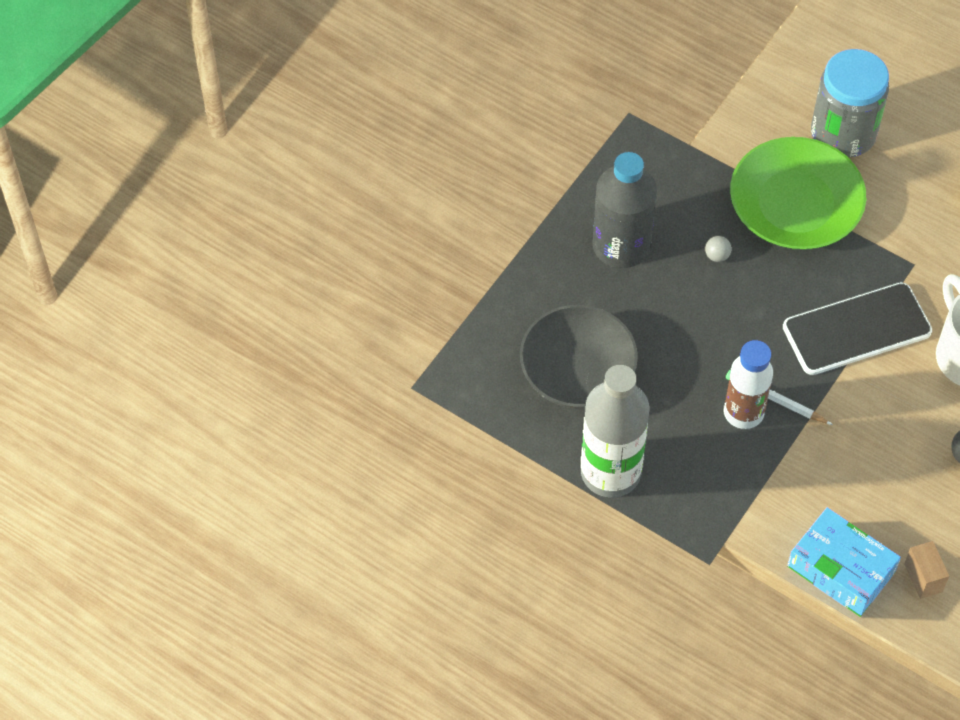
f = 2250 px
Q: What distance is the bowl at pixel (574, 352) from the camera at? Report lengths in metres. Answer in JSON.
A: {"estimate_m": 2.38}
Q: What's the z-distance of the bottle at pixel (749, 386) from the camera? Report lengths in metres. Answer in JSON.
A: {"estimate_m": 2.27}
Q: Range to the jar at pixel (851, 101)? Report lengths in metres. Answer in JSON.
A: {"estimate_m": 2.43}
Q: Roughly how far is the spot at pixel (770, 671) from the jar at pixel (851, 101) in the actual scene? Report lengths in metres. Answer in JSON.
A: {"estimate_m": 0.90}
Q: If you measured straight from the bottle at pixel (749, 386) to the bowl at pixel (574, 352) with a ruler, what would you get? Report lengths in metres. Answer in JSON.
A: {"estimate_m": 0.21}
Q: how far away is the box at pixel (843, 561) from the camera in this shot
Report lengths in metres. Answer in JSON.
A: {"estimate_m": 2.22}
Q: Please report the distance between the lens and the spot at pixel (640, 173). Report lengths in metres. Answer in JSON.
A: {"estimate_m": 2.33}
